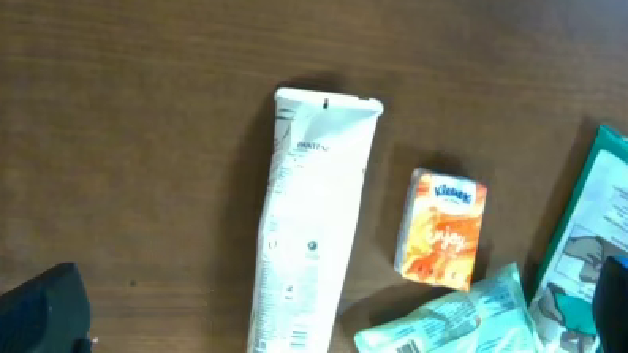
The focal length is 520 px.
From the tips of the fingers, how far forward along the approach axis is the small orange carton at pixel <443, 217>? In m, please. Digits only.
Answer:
0.216
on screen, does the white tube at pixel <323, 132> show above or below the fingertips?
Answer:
above
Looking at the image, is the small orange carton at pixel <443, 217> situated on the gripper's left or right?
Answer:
right
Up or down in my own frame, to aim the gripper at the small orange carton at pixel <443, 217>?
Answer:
down
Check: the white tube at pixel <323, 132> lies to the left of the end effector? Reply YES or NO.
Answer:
YES
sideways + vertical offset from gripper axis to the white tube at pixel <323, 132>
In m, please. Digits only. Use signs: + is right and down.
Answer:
(-0.014, 0.093)
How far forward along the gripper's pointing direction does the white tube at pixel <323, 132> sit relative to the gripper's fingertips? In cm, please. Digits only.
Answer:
22.9
